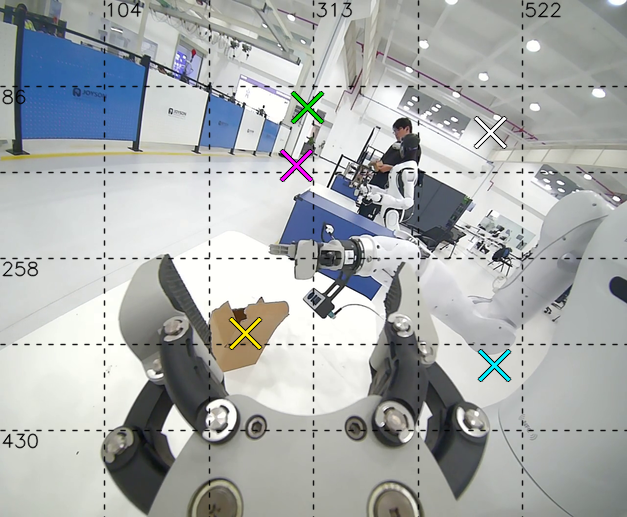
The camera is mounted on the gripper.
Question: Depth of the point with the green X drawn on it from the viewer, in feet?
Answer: about 19.4 ft

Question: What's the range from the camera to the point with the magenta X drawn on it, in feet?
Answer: about 23.7 ft

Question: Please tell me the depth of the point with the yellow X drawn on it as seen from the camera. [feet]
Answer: about 1.2 ft

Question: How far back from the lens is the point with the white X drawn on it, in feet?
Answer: about 20.7 ft

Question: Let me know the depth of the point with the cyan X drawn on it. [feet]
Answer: about 8.2 ft

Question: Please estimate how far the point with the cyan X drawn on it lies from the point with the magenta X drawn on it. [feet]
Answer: about 22.2 ft

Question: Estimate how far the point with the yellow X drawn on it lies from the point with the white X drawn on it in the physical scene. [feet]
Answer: about 29.2 ft

